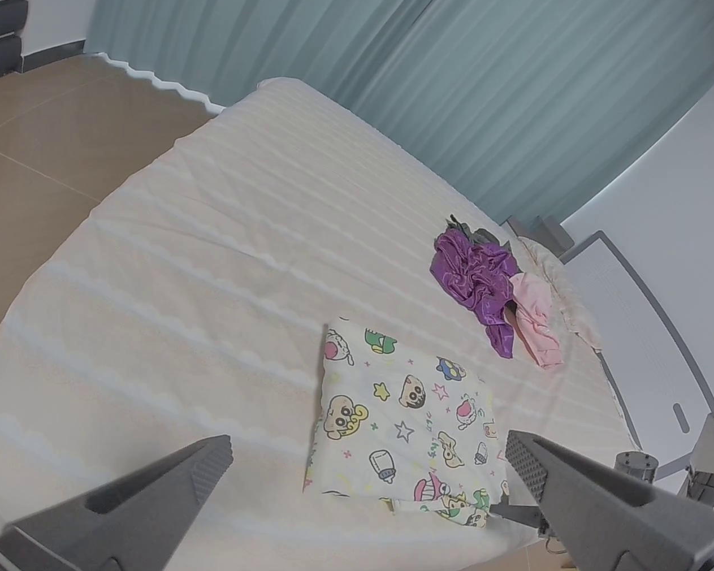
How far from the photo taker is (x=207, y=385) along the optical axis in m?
0.248

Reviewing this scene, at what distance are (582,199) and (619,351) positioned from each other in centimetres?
115.6

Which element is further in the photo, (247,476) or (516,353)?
(516,353)

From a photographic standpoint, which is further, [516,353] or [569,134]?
[569,134]

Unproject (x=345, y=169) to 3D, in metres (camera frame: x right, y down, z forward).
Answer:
(-0.030, -0.301, 0.738)

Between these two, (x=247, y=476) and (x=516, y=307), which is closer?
(x=247, y=476)

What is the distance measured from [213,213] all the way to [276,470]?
13.15 inches

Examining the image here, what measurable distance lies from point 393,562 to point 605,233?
85.26 inches

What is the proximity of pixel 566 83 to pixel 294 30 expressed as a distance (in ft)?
4.800

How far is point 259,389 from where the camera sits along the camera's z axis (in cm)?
27.6

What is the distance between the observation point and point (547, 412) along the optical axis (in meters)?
0.590

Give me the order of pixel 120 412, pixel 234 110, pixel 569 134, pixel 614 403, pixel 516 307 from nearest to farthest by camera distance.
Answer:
1. pixel 120 412
2. pixel 234 110
3. pixel 516 307
4. pixel 614 403
5. pixel 569 134

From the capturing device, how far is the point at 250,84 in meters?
1.338

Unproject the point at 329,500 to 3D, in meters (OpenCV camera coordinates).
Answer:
(-0.027, 0.204, 0.239)

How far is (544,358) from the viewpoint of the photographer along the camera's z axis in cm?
71.1

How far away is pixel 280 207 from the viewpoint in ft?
1.583

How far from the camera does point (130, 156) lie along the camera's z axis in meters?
0.888

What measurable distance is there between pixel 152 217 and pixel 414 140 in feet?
5.029

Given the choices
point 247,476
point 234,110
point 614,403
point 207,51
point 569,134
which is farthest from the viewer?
point 569,134

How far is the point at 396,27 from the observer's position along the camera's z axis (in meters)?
1.129

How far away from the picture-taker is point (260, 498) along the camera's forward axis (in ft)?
0.687

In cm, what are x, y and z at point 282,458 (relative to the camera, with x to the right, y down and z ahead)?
(-7.0, 16.0, 24.4)

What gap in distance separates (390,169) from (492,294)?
55.5 centimetres
